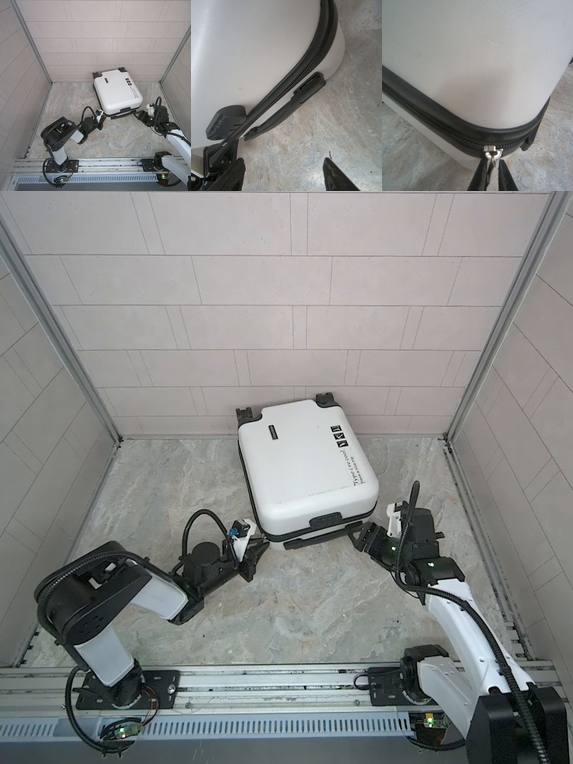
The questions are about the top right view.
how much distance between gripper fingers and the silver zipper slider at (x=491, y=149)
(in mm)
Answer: 17 millimeters
